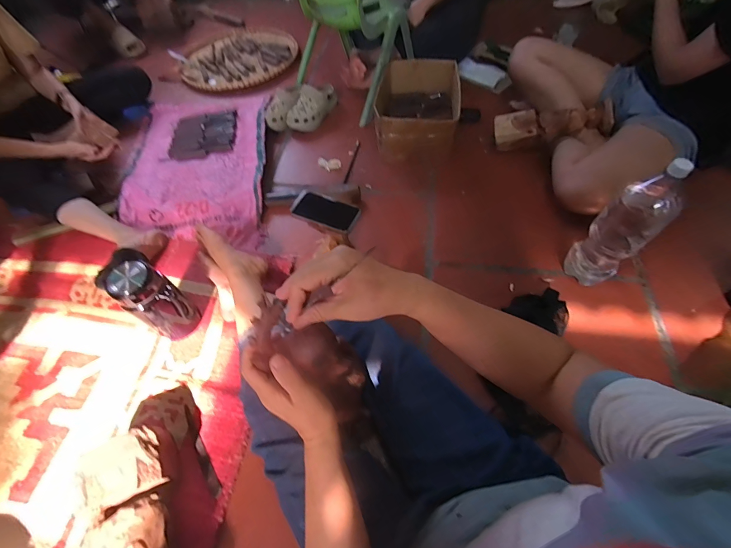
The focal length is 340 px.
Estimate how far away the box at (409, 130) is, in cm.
108.1
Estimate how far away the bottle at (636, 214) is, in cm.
71.6
